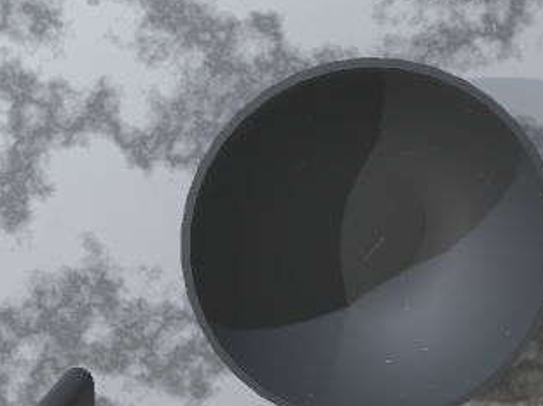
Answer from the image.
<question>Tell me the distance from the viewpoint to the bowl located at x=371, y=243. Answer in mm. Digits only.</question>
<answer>287</answer>
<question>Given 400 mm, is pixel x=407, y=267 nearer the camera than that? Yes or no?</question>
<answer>Yes</answer>
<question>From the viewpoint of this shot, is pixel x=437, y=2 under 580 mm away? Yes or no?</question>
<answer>Yes</answer>
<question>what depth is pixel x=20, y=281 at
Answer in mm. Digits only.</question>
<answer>304</answer>
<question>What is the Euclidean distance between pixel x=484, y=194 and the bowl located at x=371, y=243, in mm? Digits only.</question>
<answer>49</answer>
